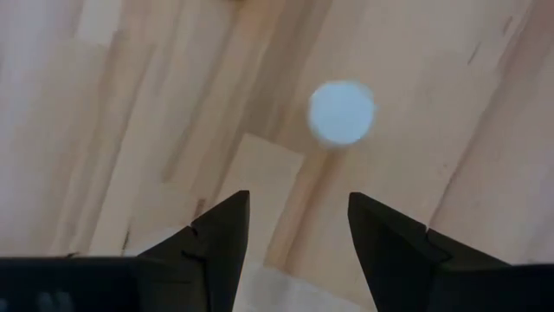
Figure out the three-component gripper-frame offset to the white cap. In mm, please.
15 mm to the right, 39 mm up, 17 mm forward
